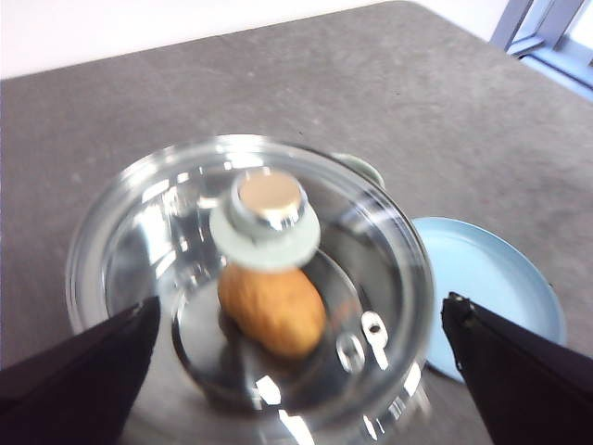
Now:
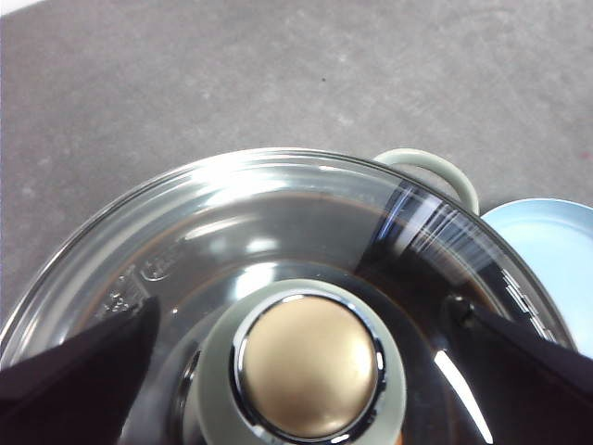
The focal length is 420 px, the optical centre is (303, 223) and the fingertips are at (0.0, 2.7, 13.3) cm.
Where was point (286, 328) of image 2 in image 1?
[261, 183]
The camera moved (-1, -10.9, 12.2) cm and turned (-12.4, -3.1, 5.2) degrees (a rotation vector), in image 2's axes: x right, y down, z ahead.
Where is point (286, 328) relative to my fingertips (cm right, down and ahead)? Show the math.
Same point in image 1: (261, 183)
Lens distortion: small
Corrected for the turn = (261, 183) rotated by (12.4, 3.1, -5.2) degrees = (275, 92)
Disparity in y = 92 − 328 = -236 px
Pixels from centre = 92 − 223 = -131 px
Depth = (focal length × move down − pixels from centre × move ahead) ÷ disparity = (420 × (-10.9) − (-131) × 12.2) ÷ (-236) = (-4578 − (-1598.2)) ÷ (-236) = -2979.8 ÷ (-236) = 12.6 cm
Right of the camera = (x − centre x) × depth ÷ focal length = (286 − 303) × 12.6 ÷ 420 = -0.5 cm
Down from the camera = (y − centre y) × depth ÷ focal length = (328 − 223) × 12.6 ÷ 420 = 3.1 cm
Offset = (right, down, depth) − fingertips = (-0.5, 3.1, 12.6) − (0.0, 2.7, 13.3) = (-0.5, 0.4, -0.7) cm
Between the fingers? yes
